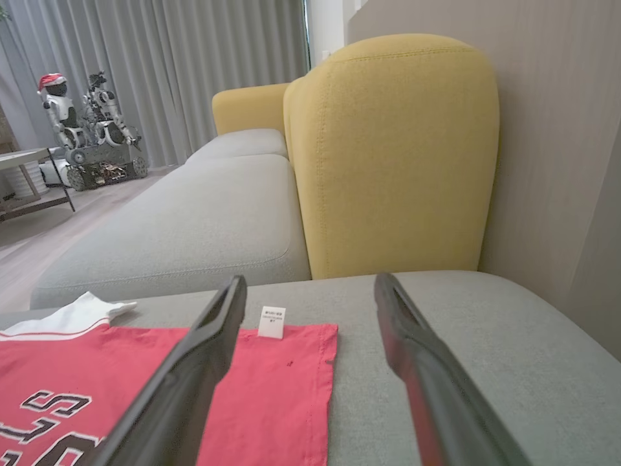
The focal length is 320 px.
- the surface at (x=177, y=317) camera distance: 0.39 m
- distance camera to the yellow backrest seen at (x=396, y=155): 0.48 m
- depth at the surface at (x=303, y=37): 3.28 m
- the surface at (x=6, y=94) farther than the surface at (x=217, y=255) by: 2.31 m
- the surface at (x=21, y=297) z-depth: 1.22 m
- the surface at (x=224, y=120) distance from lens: 2.74 m
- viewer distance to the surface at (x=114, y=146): 3.03 m
